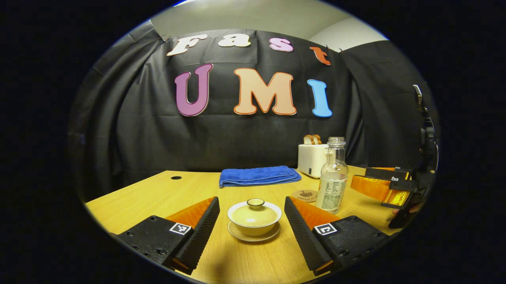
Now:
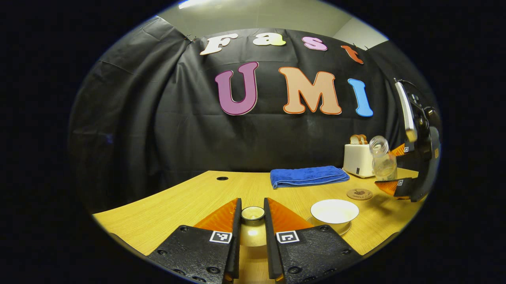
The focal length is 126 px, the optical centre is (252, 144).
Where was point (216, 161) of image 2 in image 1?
[172, 161]
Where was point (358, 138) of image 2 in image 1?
[311, 138]
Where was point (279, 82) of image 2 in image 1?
[233, 83]
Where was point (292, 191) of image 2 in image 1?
[236, 190]
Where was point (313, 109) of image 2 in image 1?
[264, 110]
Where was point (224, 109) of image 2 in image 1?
[180, 110]
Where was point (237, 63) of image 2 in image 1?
[197, 65]
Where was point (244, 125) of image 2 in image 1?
[197, 126]
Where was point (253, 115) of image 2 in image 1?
[206, 116]
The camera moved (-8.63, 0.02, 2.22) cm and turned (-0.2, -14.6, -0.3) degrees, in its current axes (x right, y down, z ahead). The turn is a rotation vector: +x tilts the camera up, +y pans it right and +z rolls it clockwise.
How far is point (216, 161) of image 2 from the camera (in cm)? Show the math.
In image 1: (172, 161)
Lens distortion: too large to triangulate
Estimated depth ~ 68.9 cm
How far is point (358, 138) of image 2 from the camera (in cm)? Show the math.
In image 1: (311, 138)
Lens distortion: too large to triangulate
Estimated depth ~ 41.6 cm
